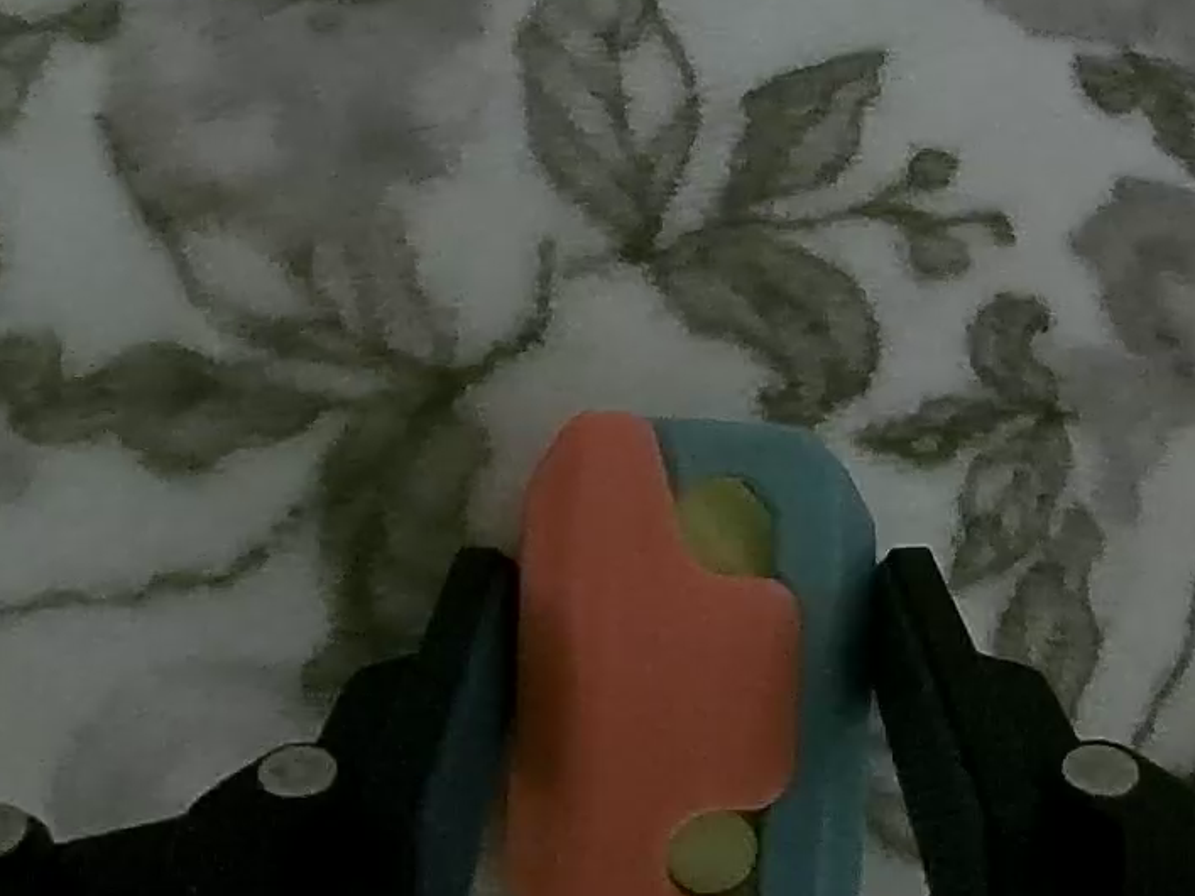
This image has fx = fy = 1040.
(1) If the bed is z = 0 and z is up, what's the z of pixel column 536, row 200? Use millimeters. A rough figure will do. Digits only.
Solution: 0
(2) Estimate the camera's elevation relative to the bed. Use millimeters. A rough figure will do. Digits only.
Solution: 132
